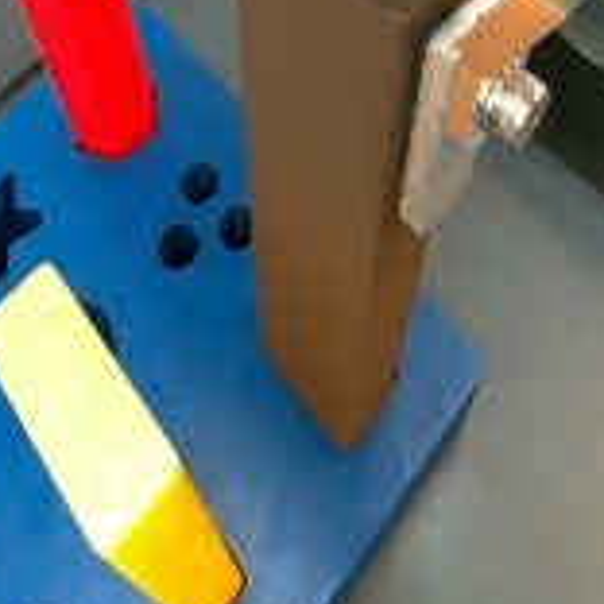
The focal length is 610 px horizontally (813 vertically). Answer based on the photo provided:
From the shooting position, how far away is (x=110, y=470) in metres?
0.125

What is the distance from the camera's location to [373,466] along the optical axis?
0.747 feet

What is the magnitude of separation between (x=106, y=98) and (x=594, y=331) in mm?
243

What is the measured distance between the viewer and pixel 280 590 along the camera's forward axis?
0.214 meters

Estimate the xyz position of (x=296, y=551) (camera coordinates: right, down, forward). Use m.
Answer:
(-0.002, 0.065, 0.218)

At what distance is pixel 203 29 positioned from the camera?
0.381 metres

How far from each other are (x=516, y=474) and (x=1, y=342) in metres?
0.219

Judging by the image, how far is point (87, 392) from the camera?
0.132m

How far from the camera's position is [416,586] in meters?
0.260

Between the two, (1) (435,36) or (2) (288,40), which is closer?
(1) (435,36)

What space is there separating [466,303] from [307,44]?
0.201m

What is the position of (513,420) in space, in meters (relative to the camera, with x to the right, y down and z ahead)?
(0.097, 0.041, 0.283)

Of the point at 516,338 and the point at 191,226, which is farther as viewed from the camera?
the point at 516,338

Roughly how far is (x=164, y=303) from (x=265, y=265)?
0.232 ft

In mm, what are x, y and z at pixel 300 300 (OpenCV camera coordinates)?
(-1, -1, 194)

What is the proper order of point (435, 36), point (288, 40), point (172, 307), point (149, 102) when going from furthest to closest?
1. point (149, 102)
2. point (172, 307)
3. point (288, 40)
4. point (435, 36)

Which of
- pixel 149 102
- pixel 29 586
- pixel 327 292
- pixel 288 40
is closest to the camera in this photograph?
pixel 288 40

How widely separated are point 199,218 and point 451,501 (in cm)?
14.5

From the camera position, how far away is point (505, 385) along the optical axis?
28.9 centimetres

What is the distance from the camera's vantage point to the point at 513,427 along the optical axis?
28.1 centimetres

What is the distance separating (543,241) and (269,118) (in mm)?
211

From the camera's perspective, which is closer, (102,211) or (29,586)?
(29,586)

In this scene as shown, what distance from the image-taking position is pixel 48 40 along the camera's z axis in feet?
0.777
